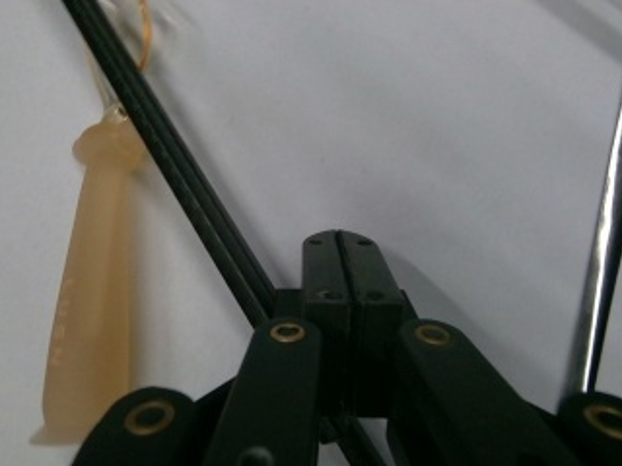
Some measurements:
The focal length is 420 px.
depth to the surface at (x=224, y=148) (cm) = 11.8
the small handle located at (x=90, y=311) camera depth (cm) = 10.7
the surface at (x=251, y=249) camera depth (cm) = 10.8
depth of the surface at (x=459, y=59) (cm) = 12.4
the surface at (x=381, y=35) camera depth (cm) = 12.5
